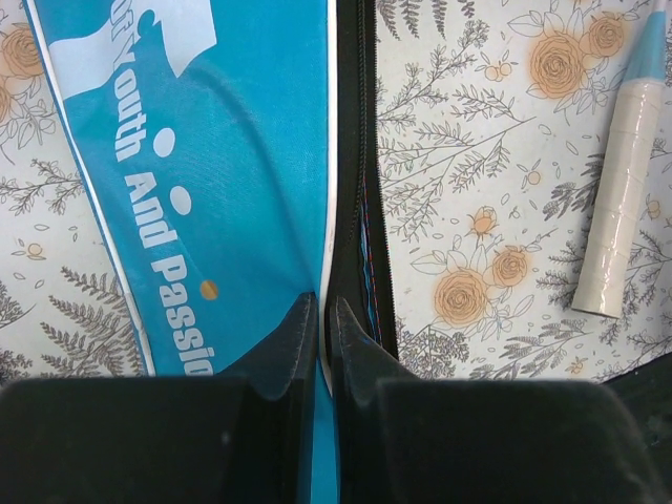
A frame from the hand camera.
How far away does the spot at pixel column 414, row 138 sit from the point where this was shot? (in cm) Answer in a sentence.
Seen from the camera, the spot at pixel column 414, row 138 lies at a depth of 27.1 cm.
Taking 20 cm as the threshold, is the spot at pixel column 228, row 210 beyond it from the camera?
No
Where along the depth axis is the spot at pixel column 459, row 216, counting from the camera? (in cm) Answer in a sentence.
From the lens, the spot at pixel column 459, row 216 is about 28.2 cm away.
